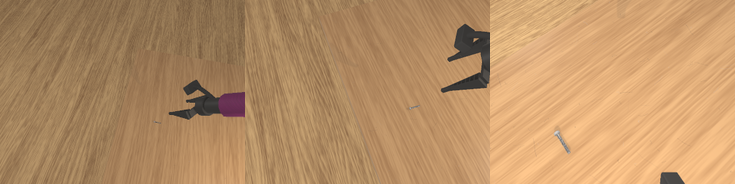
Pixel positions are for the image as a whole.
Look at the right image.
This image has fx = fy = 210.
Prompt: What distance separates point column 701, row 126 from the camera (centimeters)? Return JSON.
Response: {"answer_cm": 26.6}

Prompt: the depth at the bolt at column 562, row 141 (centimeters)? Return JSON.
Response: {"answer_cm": 24.8}

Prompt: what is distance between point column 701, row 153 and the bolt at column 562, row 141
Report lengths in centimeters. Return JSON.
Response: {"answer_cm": 16.3}

